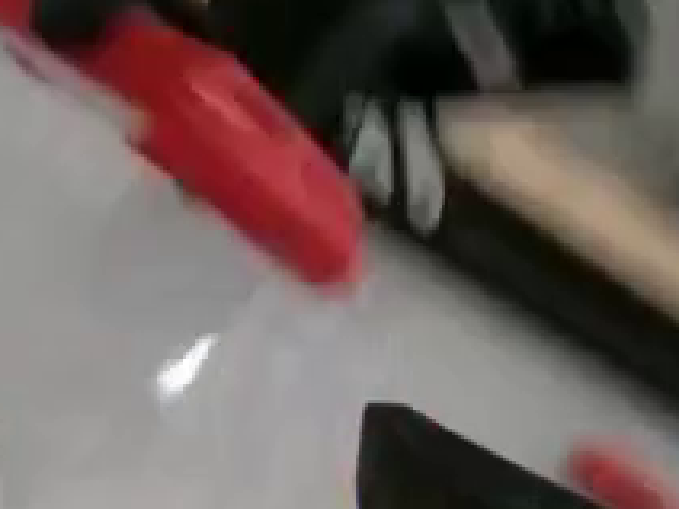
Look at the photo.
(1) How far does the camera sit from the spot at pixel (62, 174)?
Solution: It's roughly 42.5 centimeters from the lens.
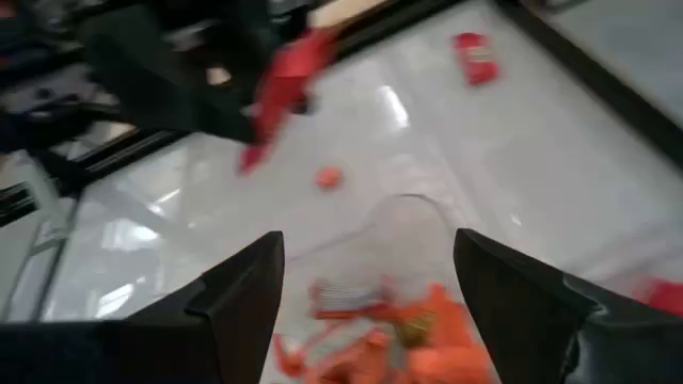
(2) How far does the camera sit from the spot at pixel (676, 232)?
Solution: It's roughly 24.9 centimeters from the lens.
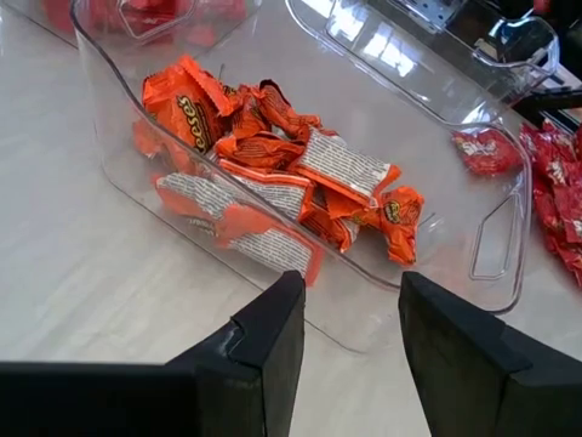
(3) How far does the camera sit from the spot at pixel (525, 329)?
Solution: It's roughly 32.6 centimeters from the lens.
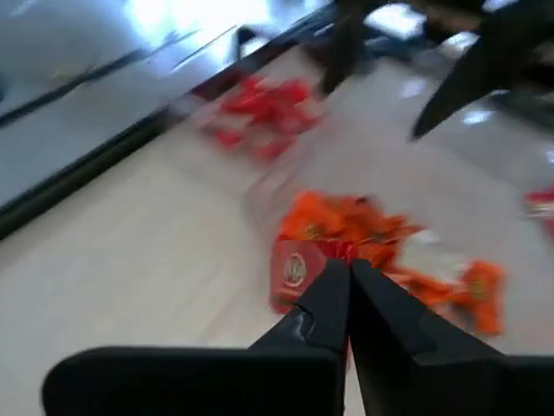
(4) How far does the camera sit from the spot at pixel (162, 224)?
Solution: It's roughly 37.8 centimeters from the lens.
